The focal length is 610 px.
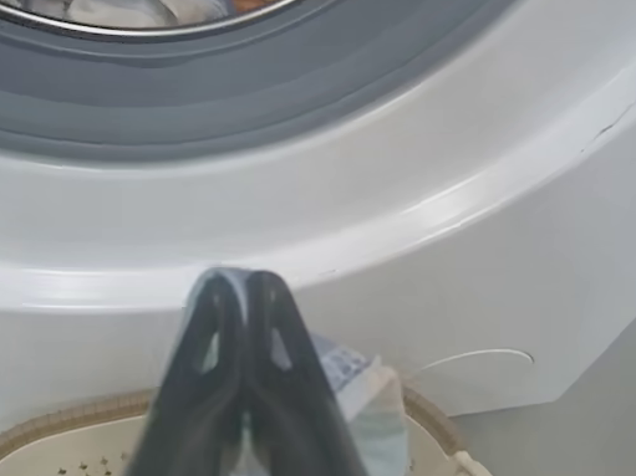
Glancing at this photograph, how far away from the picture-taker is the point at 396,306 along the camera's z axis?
26.9 cm

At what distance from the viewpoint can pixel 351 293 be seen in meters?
0.255

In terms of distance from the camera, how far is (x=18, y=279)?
0.217 meters

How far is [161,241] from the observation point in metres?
0.229

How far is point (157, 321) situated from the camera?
0.809 feet
